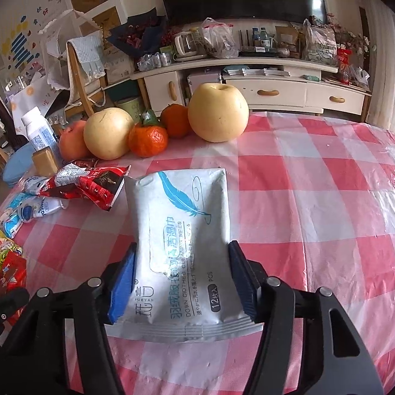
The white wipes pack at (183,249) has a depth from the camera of 4.6 inches.
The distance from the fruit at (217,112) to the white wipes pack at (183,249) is 6.3 inches.
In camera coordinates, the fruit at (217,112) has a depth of 7.9 inches.
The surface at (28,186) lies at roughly 8.2 inches from the camera.
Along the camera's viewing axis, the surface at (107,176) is 7.9 inches out.
